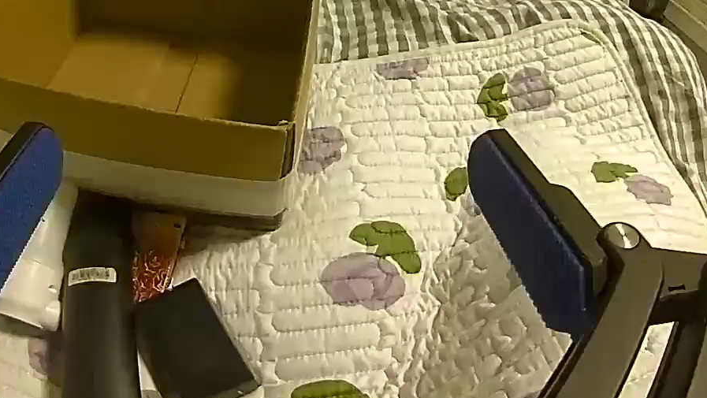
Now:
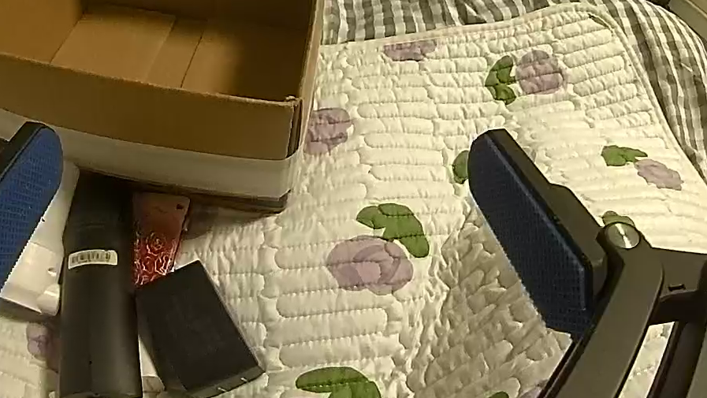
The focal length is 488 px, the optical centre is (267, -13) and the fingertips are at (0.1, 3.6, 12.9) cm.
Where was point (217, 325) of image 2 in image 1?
[214, 340]
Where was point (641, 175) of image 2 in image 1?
[630, 191]
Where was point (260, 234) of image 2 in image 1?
[256, 252]
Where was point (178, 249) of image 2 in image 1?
[175, 266]
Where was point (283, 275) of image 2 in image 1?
[278, 291]
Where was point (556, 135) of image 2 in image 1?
[548, 151]
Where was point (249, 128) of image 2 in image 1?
[244, 151]
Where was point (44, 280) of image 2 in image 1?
[45, 297]
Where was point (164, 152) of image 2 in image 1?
[161, 173]
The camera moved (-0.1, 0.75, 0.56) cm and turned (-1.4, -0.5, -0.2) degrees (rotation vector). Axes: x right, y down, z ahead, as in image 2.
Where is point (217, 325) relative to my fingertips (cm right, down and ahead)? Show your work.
In image 1: (214, 340)
Lens distortion: too large to triangulate
Depth by eye ≈ 18.3 cm
Right of the camera ≈ -2.3 cm
Down from the camera ≈ 15.5 cm
From the fingertips = (right, down, depth) − fingertips = (-2.3, 15.5, 18.3) − (0.1, 3.6, 12.9) = (-2.4, 11.9, 5.4) cm
Would closing now pinch that exact spot? no
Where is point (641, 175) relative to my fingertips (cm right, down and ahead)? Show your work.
In image 1: (630, 191)
Lens distortion: too large to triangulate
Depth by eye ≈ 22.0 cm
Right of the camera ≈ 23.4 cm
Down from the camera ≈ 11.7 cm
From the fingertips = (right, down, depth) − fingertips = (23.4, 11.7, 22.0) − (0.1, 3.6, 12.9) = (23.3, 8.1, 9.1) cm
Would closing now pinch that exact spot? no
